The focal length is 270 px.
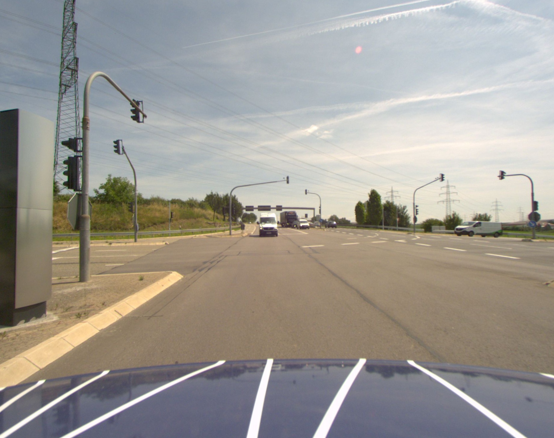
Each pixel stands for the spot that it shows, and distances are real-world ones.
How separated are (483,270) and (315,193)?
121ft

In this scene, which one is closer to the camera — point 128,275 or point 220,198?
point 128,275

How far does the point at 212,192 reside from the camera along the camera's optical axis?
52.2 meters

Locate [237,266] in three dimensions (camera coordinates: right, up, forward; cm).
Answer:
(-153, -180, 1034)

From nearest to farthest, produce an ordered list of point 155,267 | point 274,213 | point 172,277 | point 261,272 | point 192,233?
1. point 172,277
2. point 261,272
3. point 155,267
4. point 274,213
5. point 192,233

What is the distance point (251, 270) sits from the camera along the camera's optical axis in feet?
30.7

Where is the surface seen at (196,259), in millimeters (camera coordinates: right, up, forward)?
(-3771, -1899, 12549)

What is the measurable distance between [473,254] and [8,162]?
53.9 feet

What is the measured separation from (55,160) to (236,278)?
63.3m

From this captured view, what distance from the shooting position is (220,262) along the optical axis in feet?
37.7

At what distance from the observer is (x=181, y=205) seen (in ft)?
155

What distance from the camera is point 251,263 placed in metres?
10.9

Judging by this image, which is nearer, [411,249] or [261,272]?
[261,272]

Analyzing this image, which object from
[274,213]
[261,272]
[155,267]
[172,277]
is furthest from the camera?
[274,213]

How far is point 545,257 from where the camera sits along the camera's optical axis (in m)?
12.5

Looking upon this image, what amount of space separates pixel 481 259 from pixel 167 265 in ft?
43.2

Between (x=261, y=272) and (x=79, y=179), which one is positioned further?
(x=261, y=272)

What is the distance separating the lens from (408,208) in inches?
2177

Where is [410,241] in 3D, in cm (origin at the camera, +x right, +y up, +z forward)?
(1029, -175, 2138)

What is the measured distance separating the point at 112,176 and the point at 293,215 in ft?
129

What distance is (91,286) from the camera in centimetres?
671

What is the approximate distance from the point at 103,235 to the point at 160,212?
40.3 feet

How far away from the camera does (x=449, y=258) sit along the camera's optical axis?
11793mm
